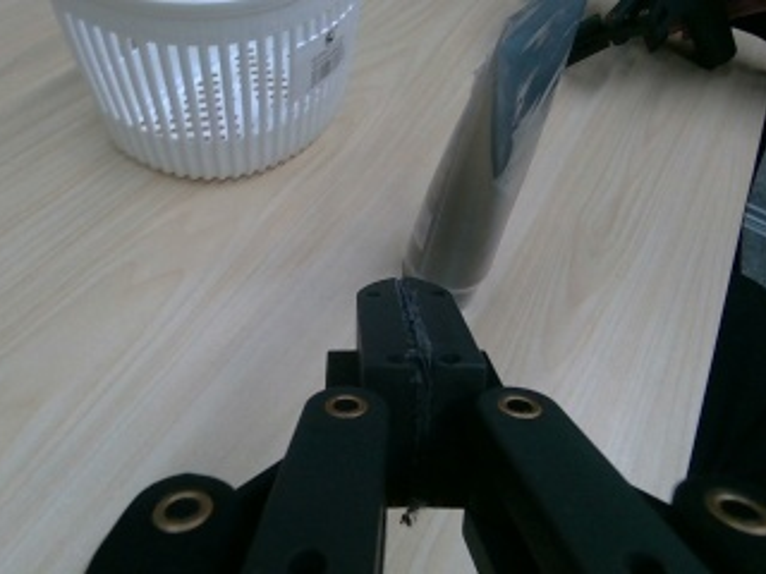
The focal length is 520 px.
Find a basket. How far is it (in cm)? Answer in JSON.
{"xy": [214, 75], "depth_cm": 22.1}
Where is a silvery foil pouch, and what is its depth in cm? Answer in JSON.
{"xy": [489, 149], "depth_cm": 17.2}
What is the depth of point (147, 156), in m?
0.267
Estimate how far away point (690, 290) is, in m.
0.272
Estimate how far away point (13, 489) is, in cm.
18.7
